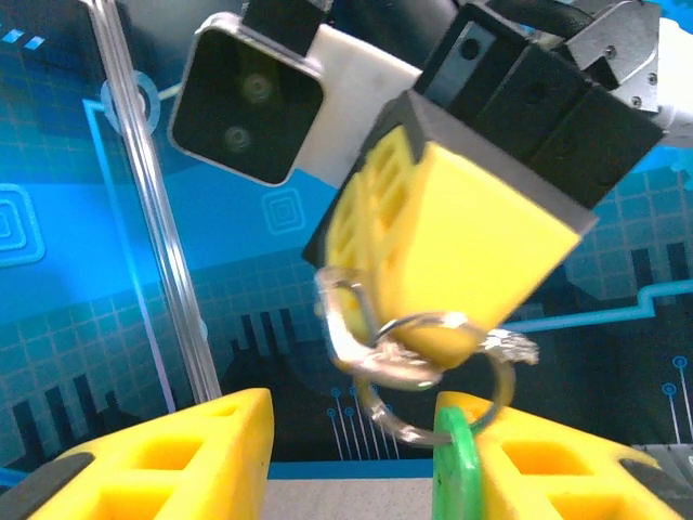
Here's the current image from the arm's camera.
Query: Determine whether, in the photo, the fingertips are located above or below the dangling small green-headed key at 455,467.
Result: Above.
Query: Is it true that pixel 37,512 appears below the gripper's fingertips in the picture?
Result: Yes.
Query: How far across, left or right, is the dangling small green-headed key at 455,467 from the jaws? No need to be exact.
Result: 19 mm right.
